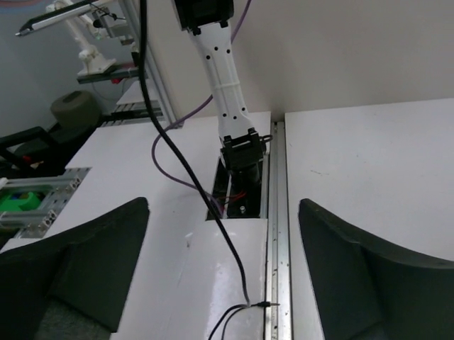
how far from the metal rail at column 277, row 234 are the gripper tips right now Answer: 40.1 centimetres
